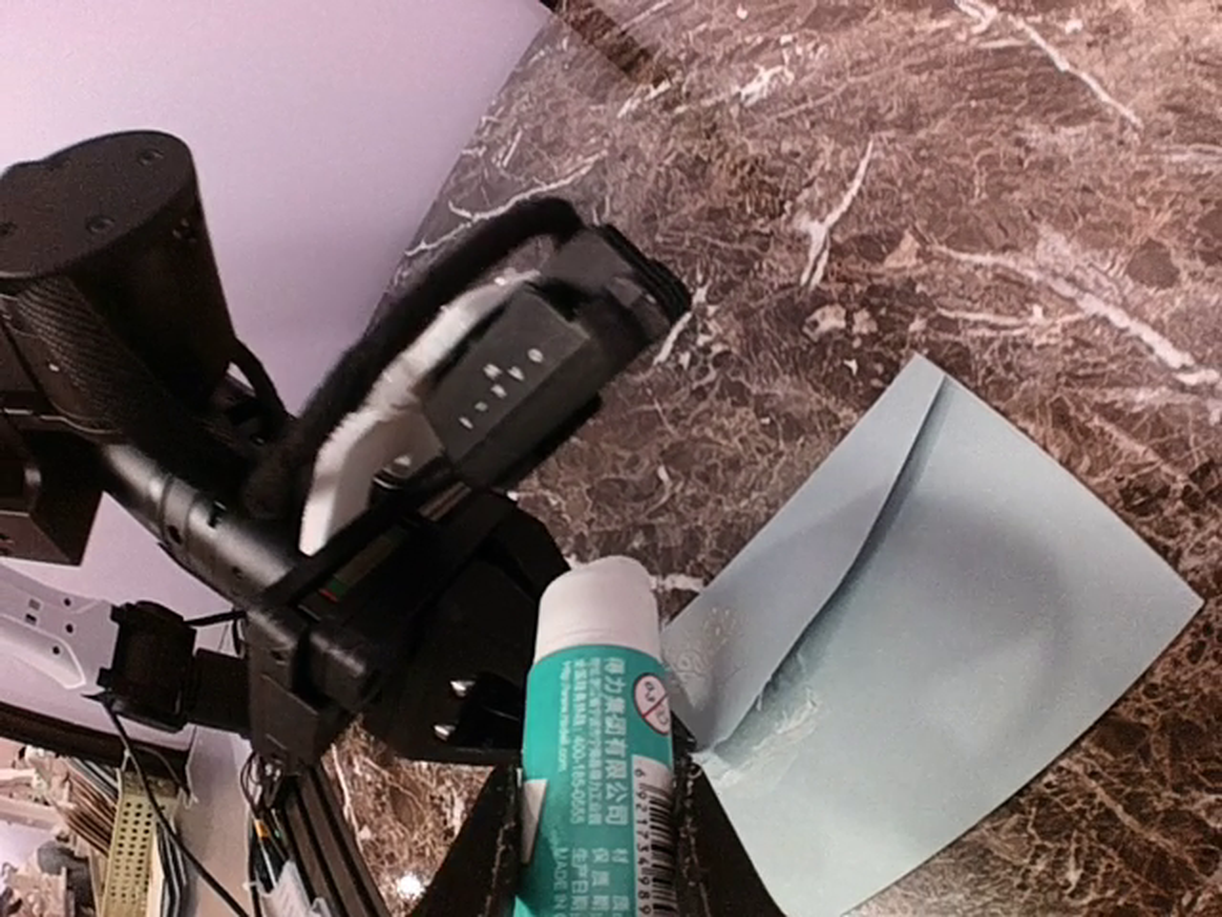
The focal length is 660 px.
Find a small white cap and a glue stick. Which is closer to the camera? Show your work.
Small white cap: pixel (600, 606), depth ≈ 10.3 cm
Glue stick: pixel (596, 749), depth ≈ 8.3 cm
Compare the depths: 8.3 < 10.3
Answer: glue stick
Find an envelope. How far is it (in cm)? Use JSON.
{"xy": [944, 610], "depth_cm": 15.0}
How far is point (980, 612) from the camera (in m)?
0.14
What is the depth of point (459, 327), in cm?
11.8
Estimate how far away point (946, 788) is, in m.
0.13
